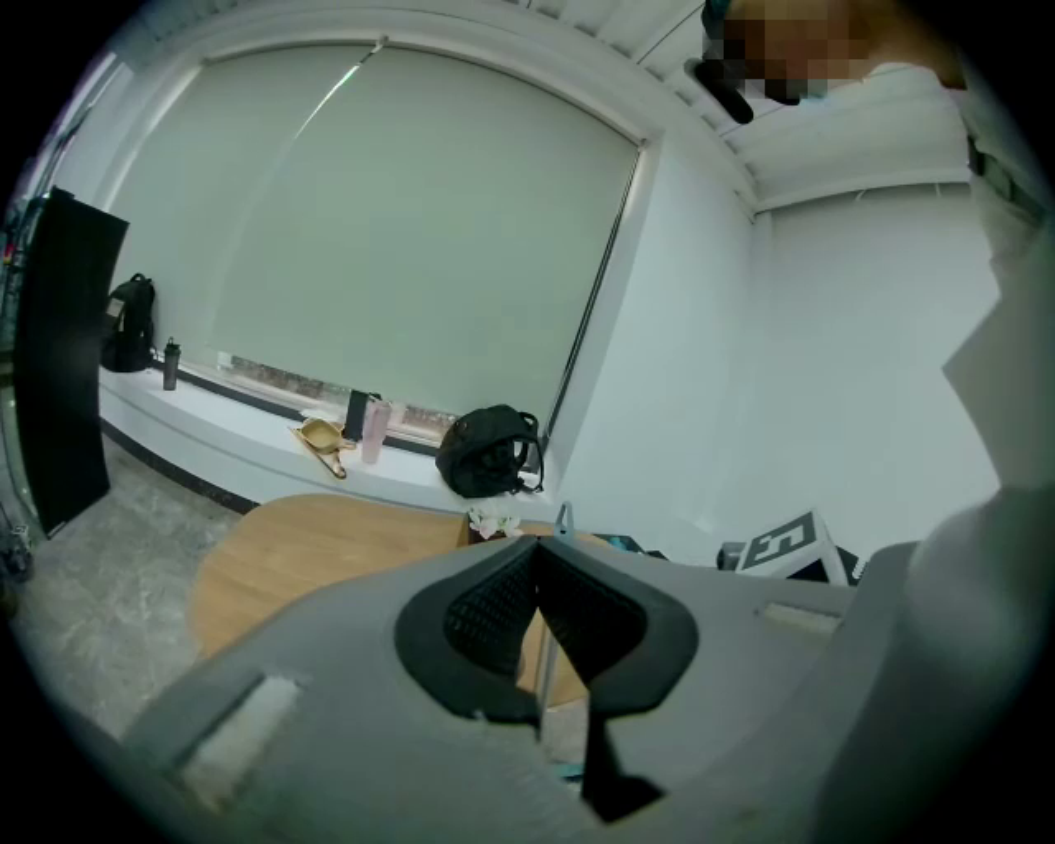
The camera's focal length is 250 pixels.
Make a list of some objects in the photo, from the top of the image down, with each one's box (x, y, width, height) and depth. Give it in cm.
1. pink bottle: [361, 399, 31, 66]; 82.0 cm
2. black backpack: [435, 406, 109, 92]; 87.8 cm
3. beige dustpan: [290, 419, 66, 61]; 80.5 cm

